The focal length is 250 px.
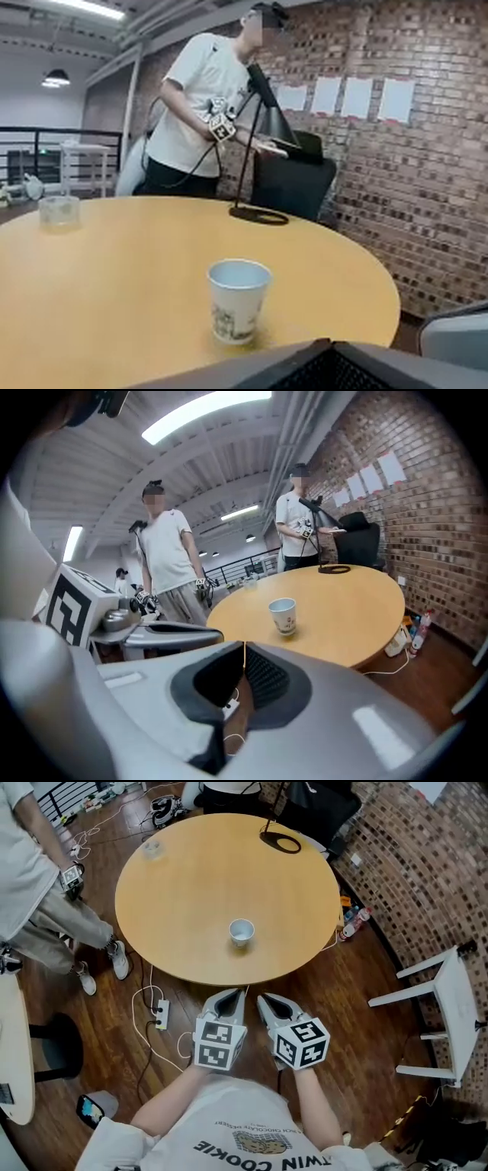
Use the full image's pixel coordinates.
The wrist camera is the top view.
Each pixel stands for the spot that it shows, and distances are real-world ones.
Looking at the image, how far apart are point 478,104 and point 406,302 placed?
1406mm

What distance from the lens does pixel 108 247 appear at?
53.4 centimetres

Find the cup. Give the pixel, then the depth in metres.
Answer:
[238,299], 0.273 metres

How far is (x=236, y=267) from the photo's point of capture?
320 mm

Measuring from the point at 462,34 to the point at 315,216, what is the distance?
1.56 m

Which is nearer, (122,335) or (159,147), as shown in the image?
(122,335)

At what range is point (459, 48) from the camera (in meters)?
1.09

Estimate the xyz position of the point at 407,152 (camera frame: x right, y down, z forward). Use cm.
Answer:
(102.0, -30.0, 135.1)

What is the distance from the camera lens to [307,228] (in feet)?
2.77

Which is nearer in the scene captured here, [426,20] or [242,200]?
[426,20]

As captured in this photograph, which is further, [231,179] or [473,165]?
[231,179]

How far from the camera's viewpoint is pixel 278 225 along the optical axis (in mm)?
841

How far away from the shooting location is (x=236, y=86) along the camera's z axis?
1.16 m

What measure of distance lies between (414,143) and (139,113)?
4.32 meters

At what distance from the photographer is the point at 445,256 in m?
1.15

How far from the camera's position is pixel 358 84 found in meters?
1.60

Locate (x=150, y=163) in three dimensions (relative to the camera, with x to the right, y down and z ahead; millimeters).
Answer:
(-430, -141, 1194)

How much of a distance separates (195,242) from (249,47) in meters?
0.97
